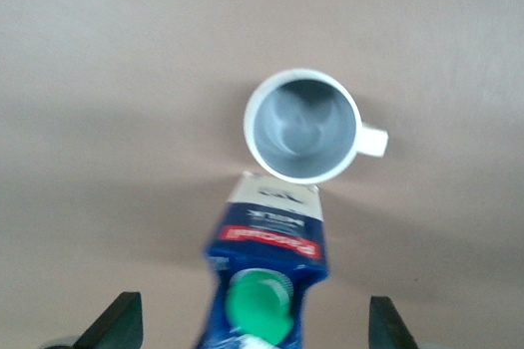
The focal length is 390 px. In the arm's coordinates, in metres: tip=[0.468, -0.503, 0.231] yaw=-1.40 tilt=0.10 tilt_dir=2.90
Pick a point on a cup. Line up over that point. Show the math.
Cup: pixel (304, 131)
Where the gripper would land: (265, 264)
Offset right in the image: about 0.027 m
Offset up in the image: about 0.061 m
Image right, in the arm's axes = (cos(yaw), sin(yaw)) = (cos(-1.40), sin(-1.40)) = (0.170, -0.985)
Image up, in the arm's axes = (-sin(yaw), cos(yaw)) = (0.985, 0.170)
Move = offset right * image right + offset up * image up = 0.027 * (0.170, -0.985) + 0.061 * (0.985, 0.170) = (0.065, -0.016) m
Goal = tip + move = (0.468, -0.503) + (0.065, -0.016) = (0.533, -0.519) m
Length of the move = sqrt(0.065^2 + (-0.016)^2) = 0.067 m
Lined up before moving (within 0.02 m)? 0.067 >= 0.02, so no
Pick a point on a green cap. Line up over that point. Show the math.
Green cap: pixel (259, 295)
Where the gripper would land: (265, 264)
Offset right in the image: about -0.003 m
Offset up in the image: about -0.013 m
Image right, in the arm's axes = (cos(yaw), sin(yaw)) = (cos(-1.40), sin(-1.40)) = (0.170, -0.985)
Image up, in the arm's axes = (-sin(yaw), cos(yaw)) = (0.985, 0.170)
Move = offset right * image right + offset up * image up = -0.003 * (0.170, -0.985) + (-0.013) * (0.985, 0.170) = (-0.013, 0.001) m
Goal = tip + move = (0.468, -0.503) + (-0.013, 0.001) = (0.455, -0.502) m
Length of the move = sqrt((-0.013)^2 + 0.001^2) = 0.013 m
Lined up before moving (within 0.02 m)? 0.013 < 0.02, so yes
